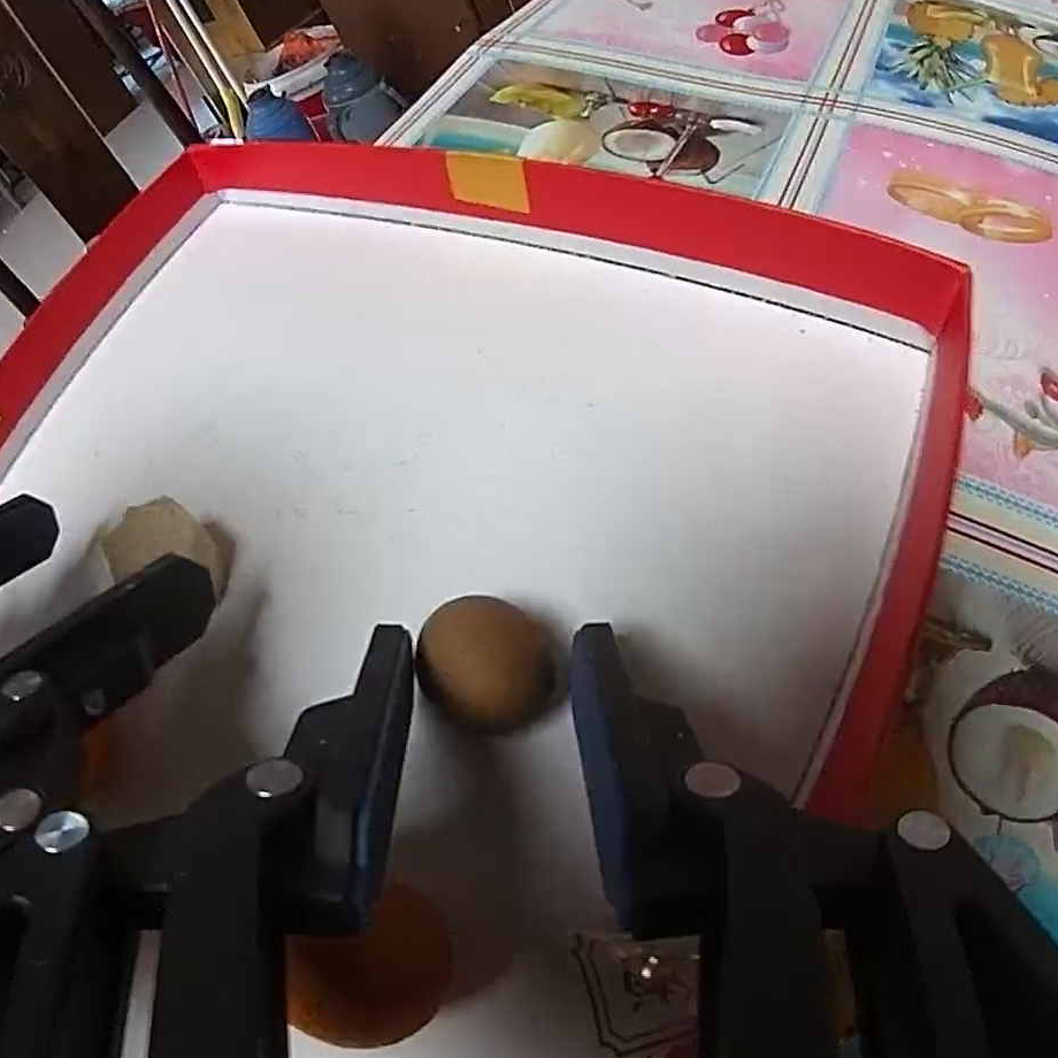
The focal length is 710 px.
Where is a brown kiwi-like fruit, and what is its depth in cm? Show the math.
Position in the image: (484, 659)
Edge pixels: (485, 596), (485, 729)
Apparent size = 729 - 596 = 133 px
True size ~ 2.3 cm
Depth = focal length * true size / apparent size = 710 * 2.3 / 133 = 12.3 cm
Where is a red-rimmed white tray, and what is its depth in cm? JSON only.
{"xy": [676, 415], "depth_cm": 15.0}
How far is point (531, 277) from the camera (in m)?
0.181
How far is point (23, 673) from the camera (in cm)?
9.1
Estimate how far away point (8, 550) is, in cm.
15.0
